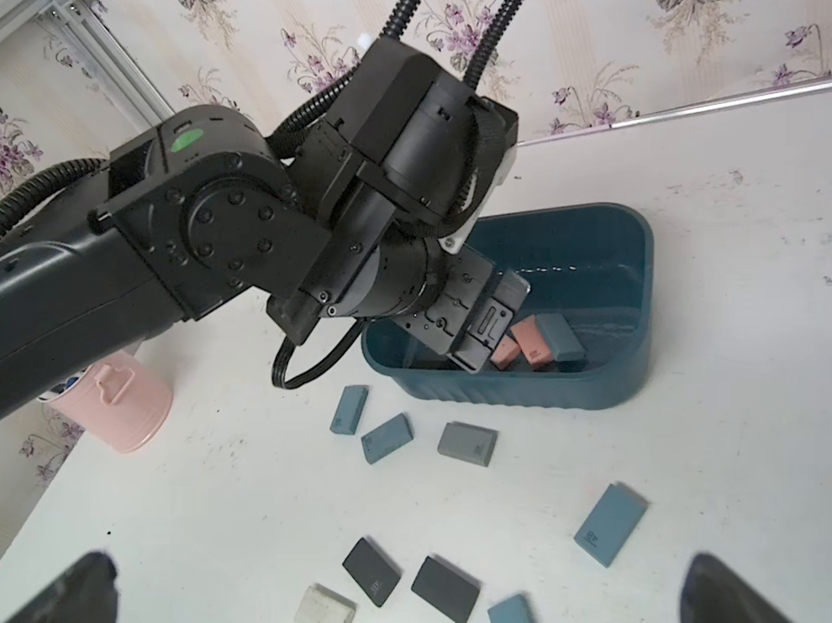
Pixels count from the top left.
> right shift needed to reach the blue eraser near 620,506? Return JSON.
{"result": true}
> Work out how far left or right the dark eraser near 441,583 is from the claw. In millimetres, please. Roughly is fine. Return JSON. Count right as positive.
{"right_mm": 36}
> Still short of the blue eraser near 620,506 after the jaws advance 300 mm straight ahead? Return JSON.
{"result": false}
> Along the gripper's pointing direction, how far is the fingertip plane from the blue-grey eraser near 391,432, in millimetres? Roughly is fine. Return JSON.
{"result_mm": 327}
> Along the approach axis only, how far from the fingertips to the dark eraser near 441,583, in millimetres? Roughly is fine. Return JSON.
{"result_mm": 204}
